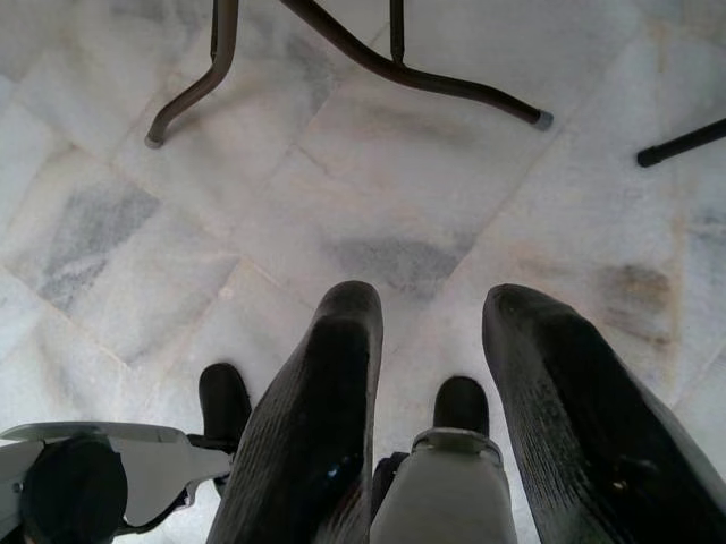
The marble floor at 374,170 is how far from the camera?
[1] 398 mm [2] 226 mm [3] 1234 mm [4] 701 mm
[4] 701 mm
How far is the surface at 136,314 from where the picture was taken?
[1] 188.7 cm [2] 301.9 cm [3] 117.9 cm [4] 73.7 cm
[4] 73.7 cm
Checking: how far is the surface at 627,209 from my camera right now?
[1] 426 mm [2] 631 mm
[2] 631 mm
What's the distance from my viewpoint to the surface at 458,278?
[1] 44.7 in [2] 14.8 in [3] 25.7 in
[3] 25.7 in
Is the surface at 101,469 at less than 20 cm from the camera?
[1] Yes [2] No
[2] No
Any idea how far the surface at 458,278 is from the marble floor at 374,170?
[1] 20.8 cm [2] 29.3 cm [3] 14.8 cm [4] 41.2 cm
[1] 20.8 cm
